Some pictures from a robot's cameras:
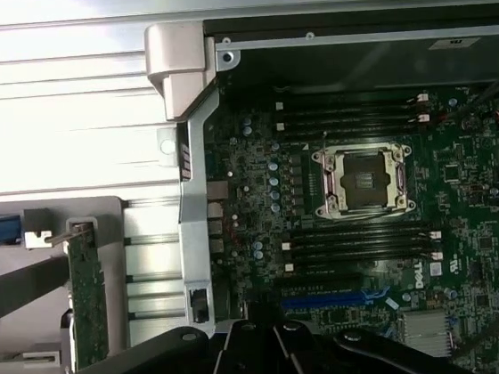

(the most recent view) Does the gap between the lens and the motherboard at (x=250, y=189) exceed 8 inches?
yes
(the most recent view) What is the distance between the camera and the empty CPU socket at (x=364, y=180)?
That's 14.0 inches.
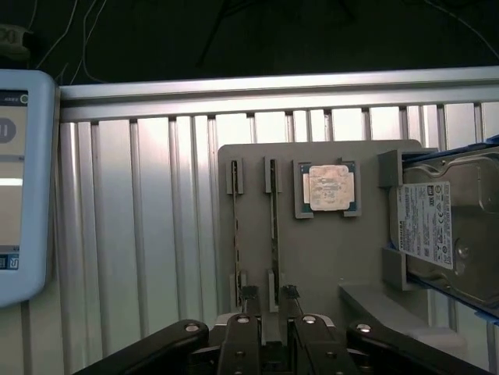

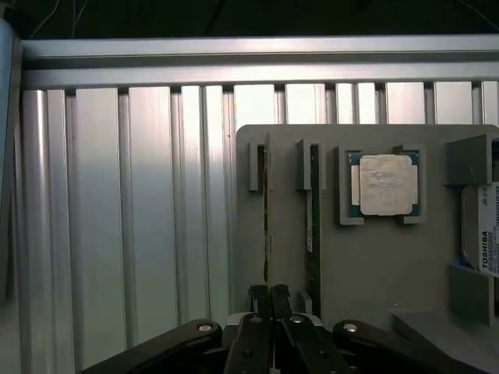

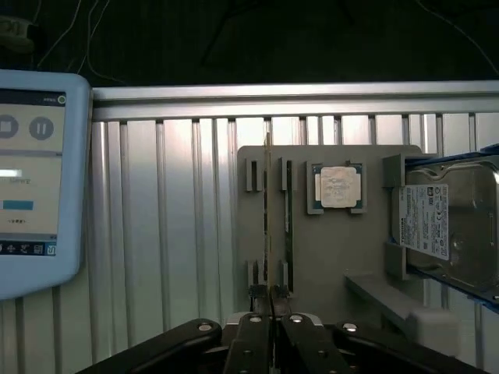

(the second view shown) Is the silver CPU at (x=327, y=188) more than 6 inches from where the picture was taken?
yes
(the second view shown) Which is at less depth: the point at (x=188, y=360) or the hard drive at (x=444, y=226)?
The point at (x=188, y=360) is nearer.
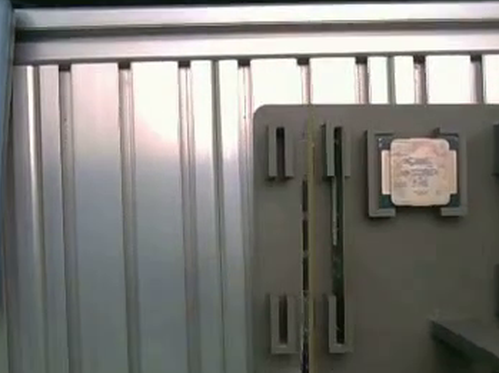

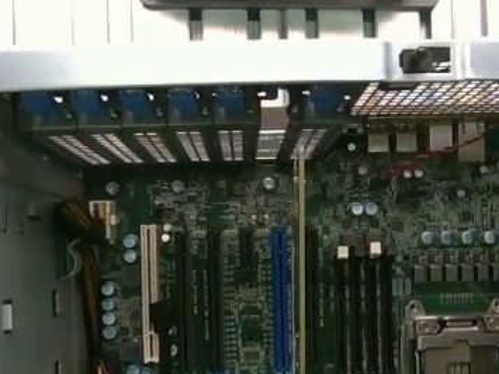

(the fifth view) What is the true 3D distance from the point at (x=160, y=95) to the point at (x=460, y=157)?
~8.0 inches
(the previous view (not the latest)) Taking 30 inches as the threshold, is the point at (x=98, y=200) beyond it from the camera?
no
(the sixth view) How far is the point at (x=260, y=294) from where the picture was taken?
It's roughly 13.8 inches from the lens.
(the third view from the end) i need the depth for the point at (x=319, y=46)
I'd estimate 47.1 inches.
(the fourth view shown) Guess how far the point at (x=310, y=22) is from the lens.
47.2 inches or so.
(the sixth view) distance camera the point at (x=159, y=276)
13.8 inches or so.
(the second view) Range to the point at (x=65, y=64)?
That's 46.4 inches.
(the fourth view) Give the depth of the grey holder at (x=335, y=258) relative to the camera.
I'd say 13.3 inches.
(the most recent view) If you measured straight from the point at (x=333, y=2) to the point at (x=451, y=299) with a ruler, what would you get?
I'd say 8.5 inches.
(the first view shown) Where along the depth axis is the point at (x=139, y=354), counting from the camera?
I'd estimate 3.5 inches.
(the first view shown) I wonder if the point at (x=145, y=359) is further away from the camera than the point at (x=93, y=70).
no
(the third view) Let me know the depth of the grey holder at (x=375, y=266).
9.1 inches or so.
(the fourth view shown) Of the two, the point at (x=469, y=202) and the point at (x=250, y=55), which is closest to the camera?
The point at (x=469, y=202), it seems.
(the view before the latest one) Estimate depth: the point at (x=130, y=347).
About 14.7 inches from the camera.
